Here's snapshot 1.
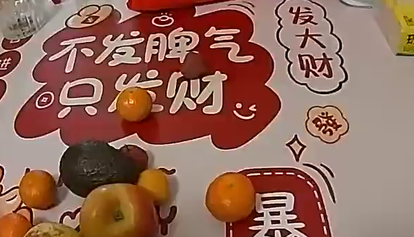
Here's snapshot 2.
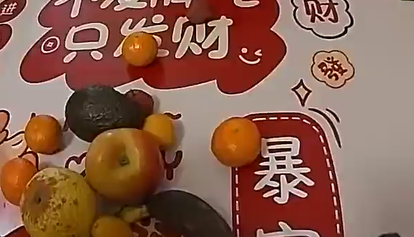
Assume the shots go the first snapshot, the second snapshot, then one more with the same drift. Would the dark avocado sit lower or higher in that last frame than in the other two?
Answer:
higher
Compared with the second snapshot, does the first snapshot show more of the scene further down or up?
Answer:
up
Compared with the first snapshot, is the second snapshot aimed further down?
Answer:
yes
